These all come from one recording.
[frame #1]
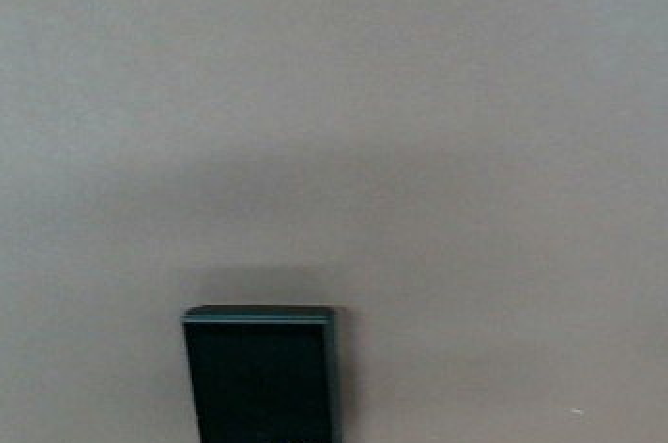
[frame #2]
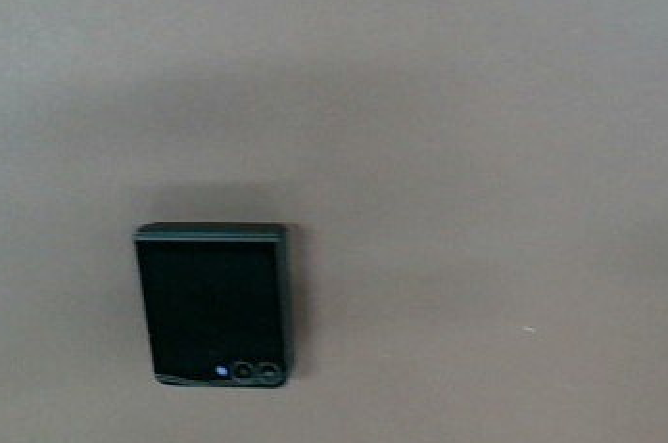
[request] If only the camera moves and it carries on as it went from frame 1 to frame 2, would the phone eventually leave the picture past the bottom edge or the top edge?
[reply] the top edge
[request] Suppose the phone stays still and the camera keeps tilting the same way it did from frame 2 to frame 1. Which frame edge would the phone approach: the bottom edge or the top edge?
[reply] the bottom edge
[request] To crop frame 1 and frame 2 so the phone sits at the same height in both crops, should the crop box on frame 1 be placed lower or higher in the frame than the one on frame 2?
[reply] lower
